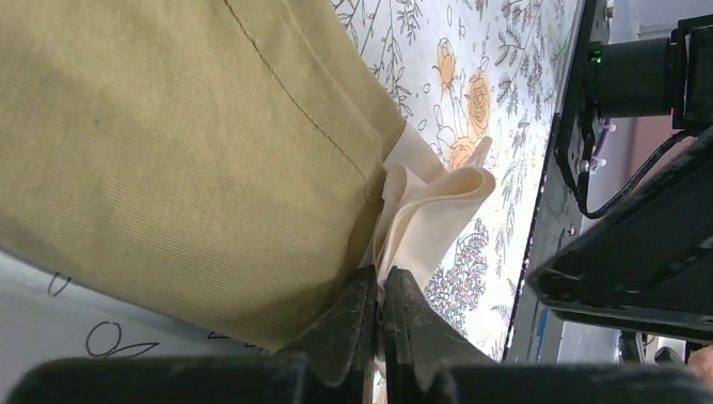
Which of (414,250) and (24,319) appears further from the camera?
(414,250)

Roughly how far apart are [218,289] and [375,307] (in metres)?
0.037

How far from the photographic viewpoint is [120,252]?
0.093 meters

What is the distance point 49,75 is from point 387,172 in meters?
0.099

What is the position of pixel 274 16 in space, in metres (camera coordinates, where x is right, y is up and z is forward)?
(-0.020, 0.047, 0.119)

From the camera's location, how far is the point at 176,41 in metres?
0.100

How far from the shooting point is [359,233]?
15.1 cm

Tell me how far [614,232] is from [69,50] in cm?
14.2

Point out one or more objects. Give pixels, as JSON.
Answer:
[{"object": "cream band", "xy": [429, 212]}]

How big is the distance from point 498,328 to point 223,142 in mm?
214

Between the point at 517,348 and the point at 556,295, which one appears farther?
the point at 517,348

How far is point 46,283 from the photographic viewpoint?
0.086 metres

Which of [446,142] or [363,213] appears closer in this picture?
[363,213]

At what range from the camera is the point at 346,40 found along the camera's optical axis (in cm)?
13.8

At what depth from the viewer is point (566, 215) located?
367 millimetres

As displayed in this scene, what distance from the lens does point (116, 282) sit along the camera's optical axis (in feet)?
0.308

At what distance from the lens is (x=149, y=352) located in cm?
10.1

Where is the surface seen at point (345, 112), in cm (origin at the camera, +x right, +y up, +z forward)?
(-0.3, 2.7, 14.2)
